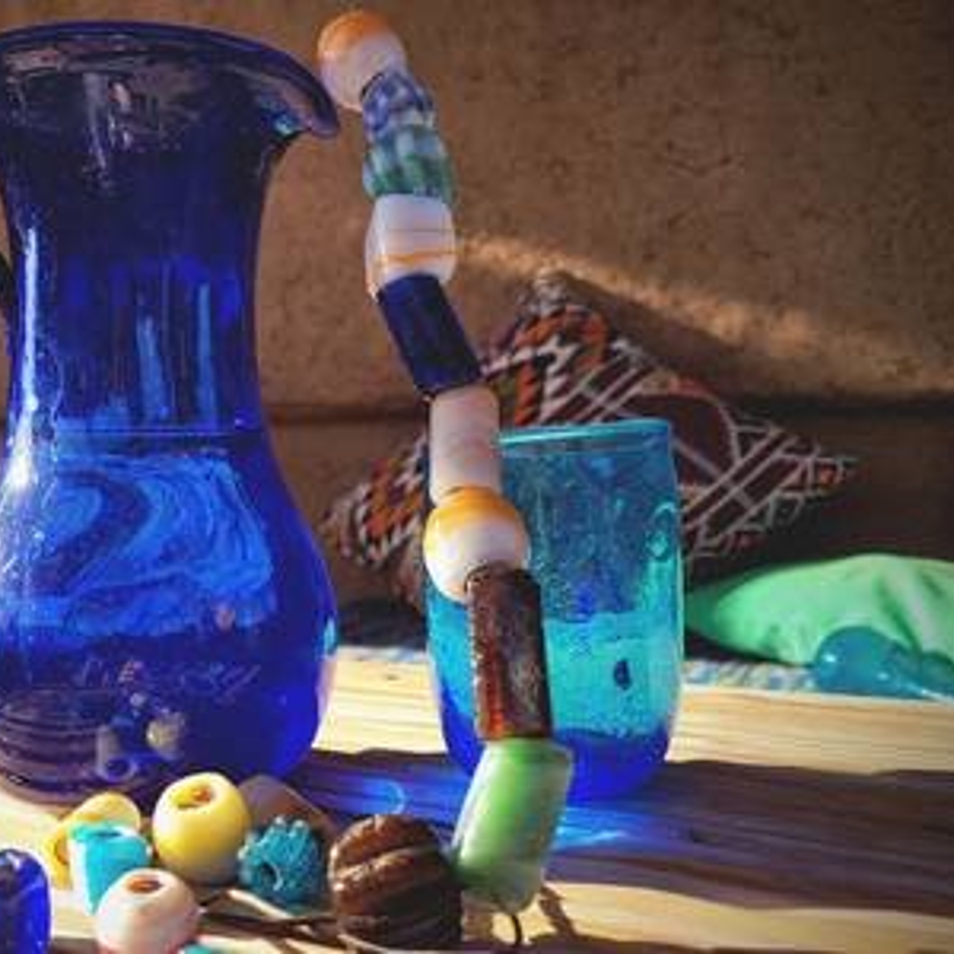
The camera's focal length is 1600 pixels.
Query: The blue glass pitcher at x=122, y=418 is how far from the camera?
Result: approximately 0.493 m
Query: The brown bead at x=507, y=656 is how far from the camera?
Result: approximately 0.434 m
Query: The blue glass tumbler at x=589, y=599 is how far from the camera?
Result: approximately 0.498 m
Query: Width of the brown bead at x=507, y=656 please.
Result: approximately 0.019 m
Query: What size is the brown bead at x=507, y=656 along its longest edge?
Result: approximately 0.046 m
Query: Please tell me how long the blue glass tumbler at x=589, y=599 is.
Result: approximately 0.118 m
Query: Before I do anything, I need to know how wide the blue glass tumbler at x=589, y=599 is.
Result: approximately 0.079 m
